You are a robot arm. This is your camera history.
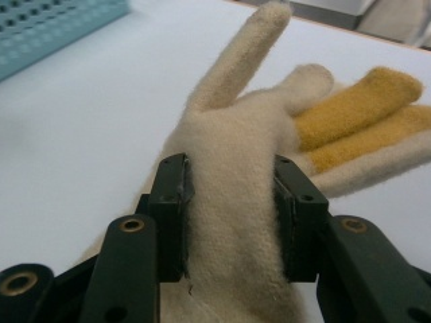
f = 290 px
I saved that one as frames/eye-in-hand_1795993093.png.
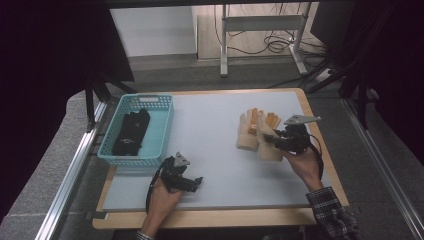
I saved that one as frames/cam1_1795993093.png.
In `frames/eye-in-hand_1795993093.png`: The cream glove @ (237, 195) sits 9 cm from the camera.
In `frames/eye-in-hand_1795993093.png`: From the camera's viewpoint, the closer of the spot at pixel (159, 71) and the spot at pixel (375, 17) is the spot at pixel (159, 71).
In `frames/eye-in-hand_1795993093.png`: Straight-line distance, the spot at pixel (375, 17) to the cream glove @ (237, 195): 164 cm.
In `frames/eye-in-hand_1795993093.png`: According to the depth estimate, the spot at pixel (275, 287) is 8 cm from the camera.
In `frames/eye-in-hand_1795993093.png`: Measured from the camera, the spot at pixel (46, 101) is 31 cm away.
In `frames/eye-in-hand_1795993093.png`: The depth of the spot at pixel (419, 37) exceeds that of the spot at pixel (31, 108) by 89 cm.
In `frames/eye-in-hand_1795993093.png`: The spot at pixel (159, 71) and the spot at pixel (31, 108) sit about 15 cm from each other.
